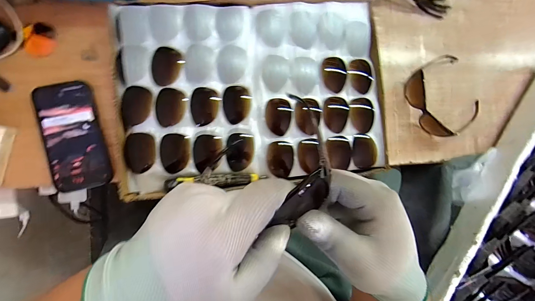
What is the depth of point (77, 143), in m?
0.390
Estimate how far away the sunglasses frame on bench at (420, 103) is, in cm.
48.9
